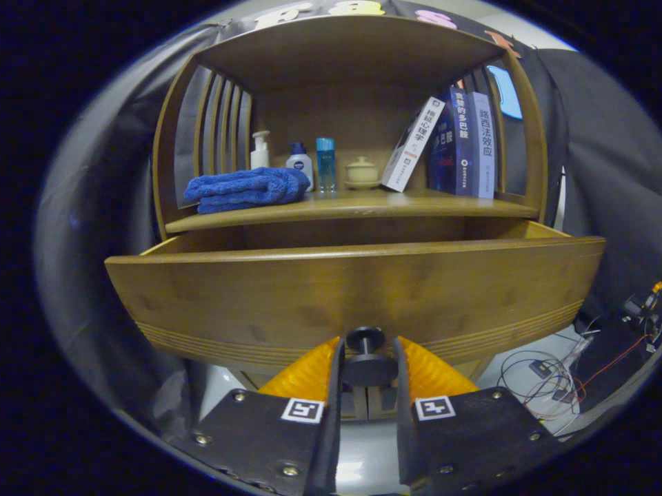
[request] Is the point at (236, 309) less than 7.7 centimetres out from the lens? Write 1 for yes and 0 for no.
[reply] 0
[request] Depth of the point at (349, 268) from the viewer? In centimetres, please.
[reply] 13 centimetres.
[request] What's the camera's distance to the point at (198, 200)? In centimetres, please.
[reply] 30 centimetres.
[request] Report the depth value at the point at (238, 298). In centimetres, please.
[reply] 15 centimetres.
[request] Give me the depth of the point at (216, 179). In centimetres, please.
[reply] 30 centimetres.
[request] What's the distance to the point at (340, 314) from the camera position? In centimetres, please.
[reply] 14 centimetres.
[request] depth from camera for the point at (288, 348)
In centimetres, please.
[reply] 16 centimetres.
